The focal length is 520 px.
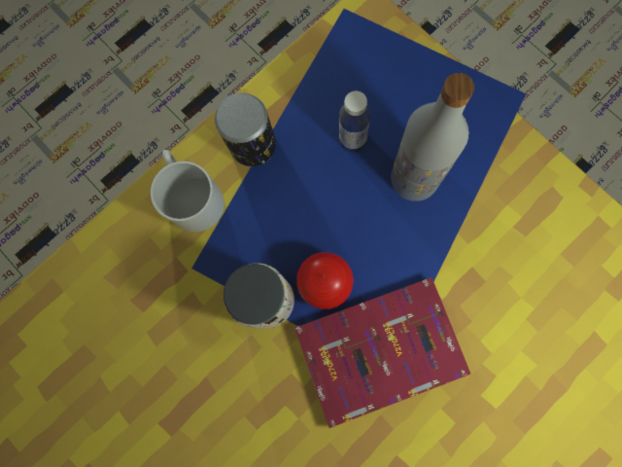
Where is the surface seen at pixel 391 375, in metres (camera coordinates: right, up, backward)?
(0.114, -0.200, -0.729)

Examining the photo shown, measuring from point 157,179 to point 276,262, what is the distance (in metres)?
0.209

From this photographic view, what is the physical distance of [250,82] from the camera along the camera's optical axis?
33.52 inches

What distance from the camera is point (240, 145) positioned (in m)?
0.728

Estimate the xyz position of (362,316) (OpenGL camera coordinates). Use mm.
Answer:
(74, -120, -747)

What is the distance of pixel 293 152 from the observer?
82.3 cm

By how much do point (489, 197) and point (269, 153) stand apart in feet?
1.140

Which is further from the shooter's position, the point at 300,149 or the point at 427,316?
the point at 300,149

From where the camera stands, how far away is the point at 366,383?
0.728 metres

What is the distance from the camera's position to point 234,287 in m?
0.657

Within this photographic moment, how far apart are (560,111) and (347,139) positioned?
1.285 meters

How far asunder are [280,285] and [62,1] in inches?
69.71

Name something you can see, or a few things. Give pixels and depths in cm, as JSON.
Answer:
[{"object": "can", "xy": [246, 128], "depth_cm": 71.7}, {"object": "book", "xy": [381, 352], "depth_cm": 73.6}, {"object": "bottle", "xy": [354, 122], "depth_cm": 71.4}, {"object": "jar", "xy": [259, 297], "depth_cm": 65.3}]

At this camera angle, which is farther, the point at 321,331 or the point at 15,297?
the point at 15,297

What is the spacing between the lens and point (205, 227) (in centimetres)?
79.4

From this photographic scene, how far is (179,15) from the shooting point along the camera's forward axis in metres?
1.880

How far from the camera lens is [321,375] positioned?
0.734m
